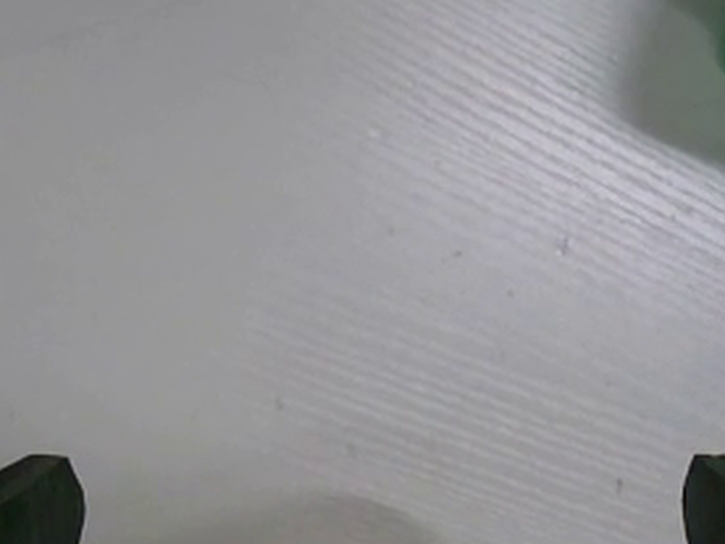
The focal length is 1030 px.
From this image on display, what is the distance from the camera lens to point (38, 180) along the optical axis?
0.967 ft

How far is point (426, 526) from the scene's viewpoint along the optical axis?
0.315 metres

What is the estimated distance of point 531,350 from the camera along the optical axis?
32.0 cm

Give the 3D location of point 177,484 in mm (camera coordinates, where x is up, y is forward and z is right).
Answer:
(-63, 302, -54)

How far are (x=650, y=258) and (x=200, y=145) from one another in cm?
14.3

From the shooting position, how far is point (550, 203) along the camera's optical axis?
0.320 m

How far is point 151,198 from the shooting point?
0.300 m

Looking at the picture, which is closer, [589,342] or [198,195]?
[198,195]

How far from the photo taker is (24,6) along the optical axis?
0.964ft

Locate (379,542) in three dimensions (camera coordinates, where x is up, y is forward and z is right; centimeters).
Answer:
(-8.4, 31.3, 0.5)

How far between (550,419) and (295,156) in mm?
113

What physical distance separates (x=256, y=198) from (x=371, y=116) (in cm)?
4.2

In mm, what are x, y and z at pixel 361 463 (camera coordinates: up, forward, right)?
(-59, 311, 0)

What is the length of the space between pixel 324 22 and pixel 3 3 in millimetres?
88

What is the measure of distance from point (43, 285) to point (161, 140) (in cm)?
5.3

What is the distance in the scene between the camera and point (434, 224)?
314 mm

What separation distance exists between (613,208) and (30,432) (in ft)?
0.617

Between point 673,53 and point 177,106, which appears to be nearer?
point 177,106

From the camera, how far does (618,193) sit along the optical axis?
1.061ft

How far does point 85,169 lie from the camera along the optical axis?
29.7cm
